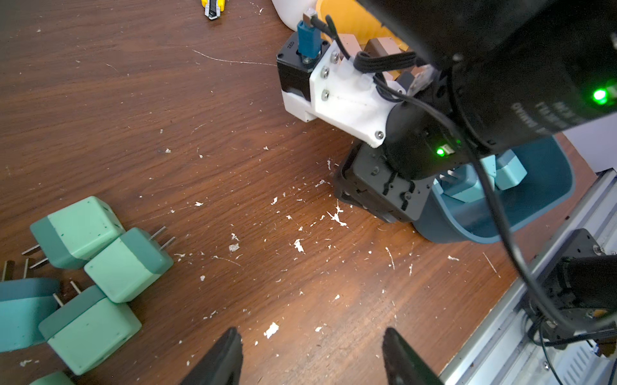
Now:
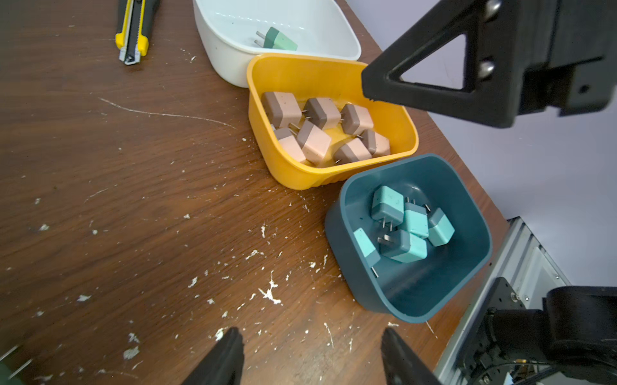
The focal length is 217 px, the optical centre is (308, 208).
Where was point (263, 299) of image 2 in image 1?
[331, 221]
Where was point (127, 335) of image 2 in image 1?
[230, 234]
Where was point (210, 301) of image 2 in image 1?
[289, 217]
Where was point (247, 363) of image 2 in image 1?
[320, 269]
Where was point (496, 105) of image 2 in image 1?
moved
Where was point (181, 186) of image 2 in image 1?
[259, 123]
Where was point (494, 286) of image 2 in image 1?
[572, 237]
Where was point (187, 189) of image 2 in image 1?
[265, 126]
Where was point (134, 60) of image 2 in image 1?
[216, 15]
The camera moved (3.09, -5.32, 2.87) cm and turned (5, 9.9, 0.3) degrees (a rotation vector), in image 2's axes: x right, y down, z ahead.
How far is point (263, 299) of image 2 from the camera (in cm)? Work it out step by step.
Match in image 1: (331, 221)
Lens distortion: small, but non-square pixels can throw off triangulation
Estimated depth ≈ 23.0 cm
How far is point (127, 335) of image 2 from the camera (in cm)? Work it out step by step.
Match in image 1: (230, 234)
Lens distortion: small, but non-square pixels can throw off triangulation
Estimated depth ≈ 18.0 cm
